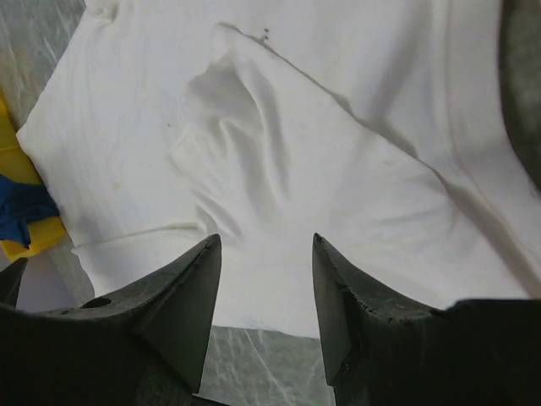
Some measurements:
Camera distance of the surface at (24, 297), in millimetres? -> ~728 mm.
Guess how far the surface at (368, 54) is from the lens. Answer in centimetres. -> ~18.5 cm.
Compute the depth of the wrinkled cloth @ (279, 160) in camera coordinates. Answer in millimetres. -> ~250 mm.
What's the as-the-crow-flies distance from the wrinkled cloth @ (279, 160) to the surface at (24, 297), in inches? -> ~30.6 in.
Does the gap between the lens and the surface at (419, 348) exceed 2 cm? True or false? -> True.
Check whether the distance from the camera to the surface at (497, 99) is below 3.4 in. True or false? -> False.
